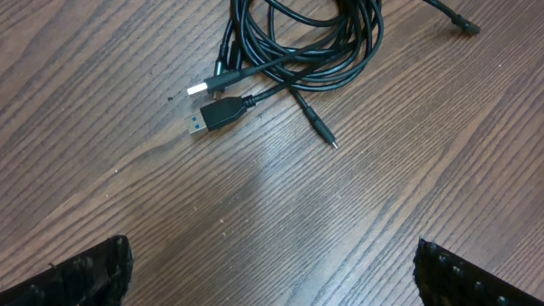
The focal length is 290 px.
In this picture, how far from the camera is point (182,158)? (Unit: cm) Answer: It's about 22.9cm away.
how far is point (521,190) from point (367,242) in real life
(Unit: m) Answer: 0.161m or so.
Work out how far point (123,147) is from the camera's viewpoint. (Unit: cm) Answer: Approximately 22.3cm.
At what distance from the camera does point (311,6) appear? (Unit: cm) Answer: 24.1cm from the camera.
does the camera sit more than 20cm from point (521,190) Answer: yes
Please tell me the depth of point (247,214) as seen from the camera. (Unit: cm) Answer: It's roughly 23.5cm from the lens.
